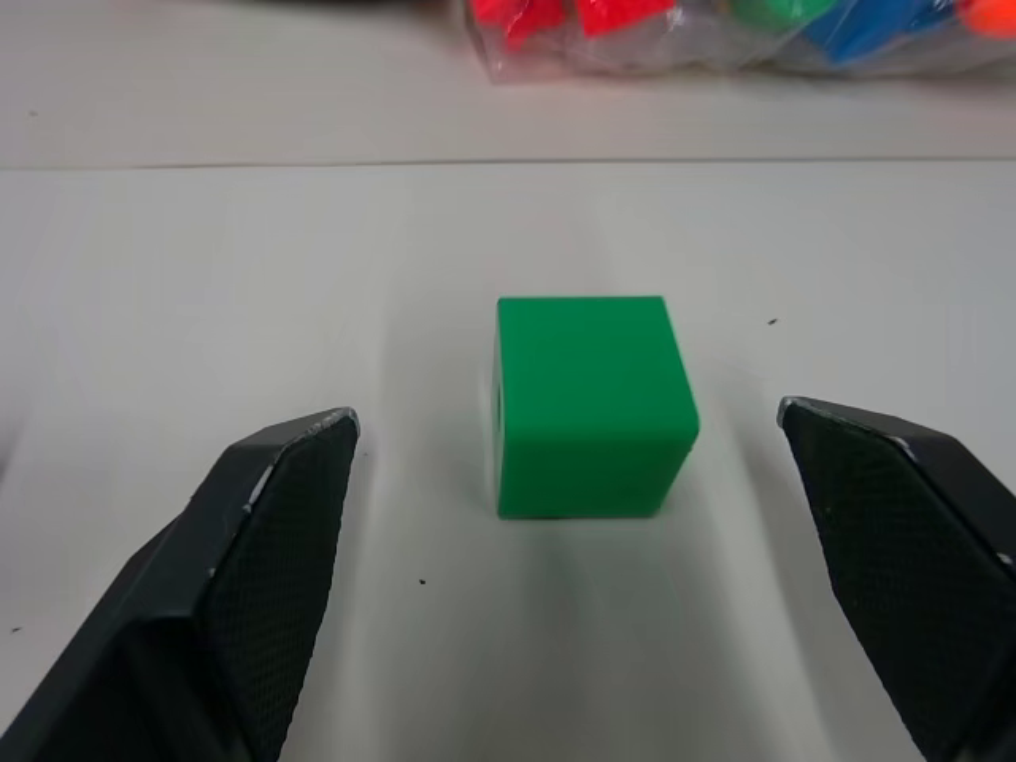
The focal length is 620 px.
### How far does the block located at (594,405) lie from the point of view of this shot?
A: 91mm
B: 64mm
A

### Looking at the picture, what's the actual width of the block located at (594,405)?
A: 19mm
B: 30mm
B

